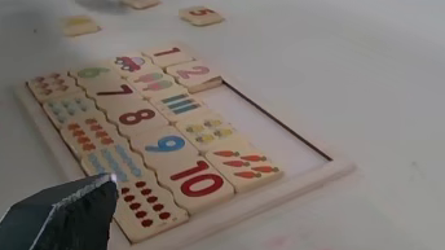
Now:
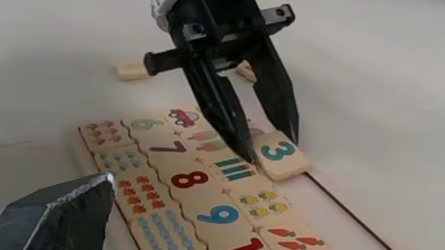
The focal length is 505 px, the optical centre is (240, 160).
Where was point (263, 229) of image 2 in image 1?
[208, 153]
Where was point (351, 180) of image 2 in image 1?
[294, 104]
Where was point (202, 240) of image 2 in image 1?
[150, 167]
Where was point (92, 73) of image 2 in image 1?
[37, 31]
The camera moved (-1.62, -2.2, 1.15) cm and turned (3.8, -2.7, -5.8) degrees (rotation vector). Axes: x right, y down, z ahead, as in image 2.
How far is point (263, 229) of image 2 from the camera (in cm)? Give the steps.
In image 1: (208, 153)
Lens distortion: small
Without the rotation = (208, 153) rotated by (-3.8, 2.7, 5.8) degrees = (231, 184)
Disparity in y = 184 - 229 = -45 px
Pixels from centre = 184 - 160 = 24 px
Depth = (focal length * move down - pixels from centre * move ahead) / disparity = (505 * (-2.2) - 24 * 1.15) / (-45) = (-1111 - 27.6) / (-45) = -1138.6 / (-45) = 25.3 cm
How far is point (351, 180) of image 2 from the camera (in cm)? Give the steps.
In image 1: (294, 104)
Lens distortion: small
Without the rotation = (294, 104) rotated by (-3.8, 2.7, 5.8) degrees = (322, 144)
Disparity in y = 144 - 180 = -36 px
Pixels from centre = 144 - 160 = -16 px
Depth = (focal length * move down - pixels from centre * move ahead) / disparity = (505 * (-2.2) - (-16) * 1.15) / (-36) = (-1111 - (-18.4)) / (-36) = -1092.6 / (-36) = 30.3 cm
